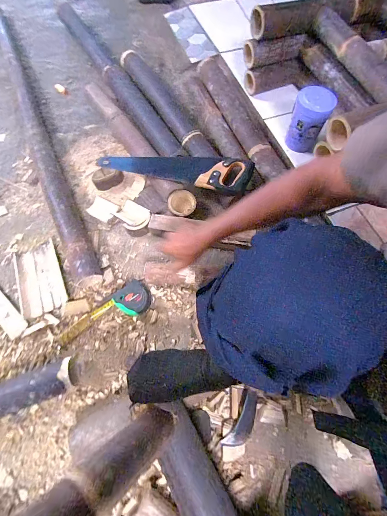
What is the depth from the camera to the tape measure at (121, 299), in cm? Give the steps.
Opposite edges: (61, 347), (145, 284)
True size across the view ~ 25.7 cm
Apparent size = sqrt((145 - 61)**2 + (347 - 284)**2) = 105 px
Focal length ~ 260 px
Depth = focal length * true size / apparent size = 260 * 25.7 / 105 = 63.6 cm
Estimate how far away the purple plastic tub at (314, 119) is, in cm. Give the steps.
Opposite edges: (324, 87), (292, 150)
True size across the view ~ 21.2 cm
Apparent size = sqrt((324 - 292)**2 + (150 - 87)**2) = 71 px
Depth = focal length * true size / apparent size = 260 * 21.2 / 71 = 77.6 cm
